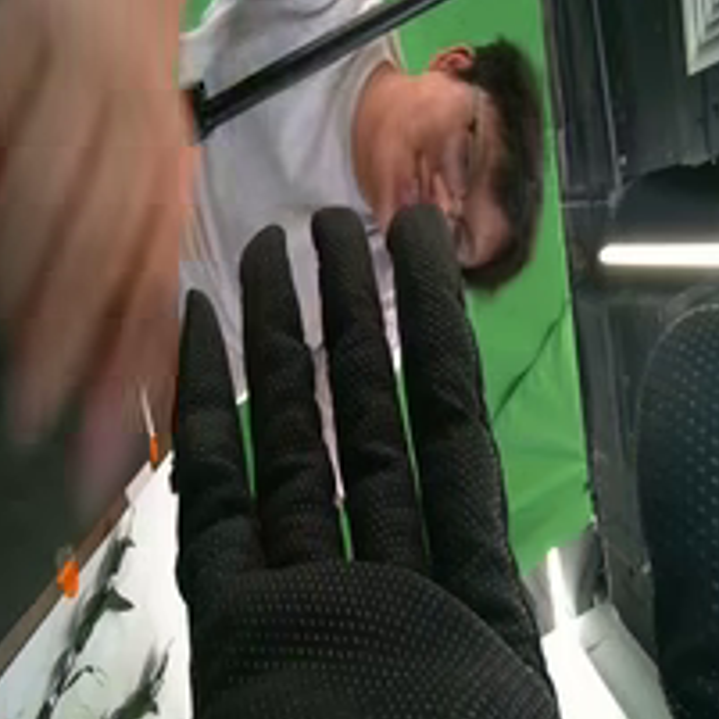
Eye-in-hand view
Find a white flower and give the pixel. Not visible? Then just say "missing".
missing
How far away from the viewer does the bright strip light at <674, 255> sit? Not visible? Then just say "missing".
Roughly 1.73m.
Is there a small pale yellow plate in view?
Nope.
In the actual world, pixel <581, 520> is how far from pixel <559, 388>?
Roughly 0.29m.
